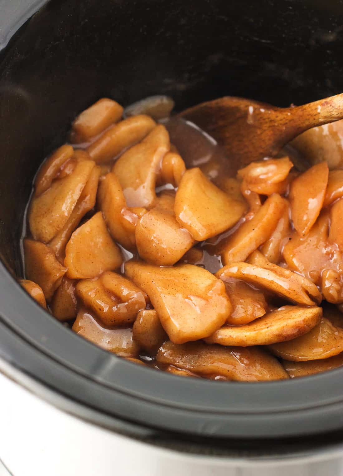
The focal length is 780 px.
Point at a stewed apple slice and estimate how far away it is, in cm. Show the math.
Pixel: (222, 362)
Edges: (157, 352), (285, 371)
Size in pixels = √((285 - 157)² + (371 - 352)²) = 129 px
Actual size ≈ 6.2 cm
Depth = focal length · actual size / size in pixels = 780 · 6.2 / 129 = 37.5 cm
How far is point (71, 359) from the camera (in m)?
0.29
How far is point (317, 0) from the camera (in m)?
0.43
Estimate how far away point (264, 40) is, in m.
0.46
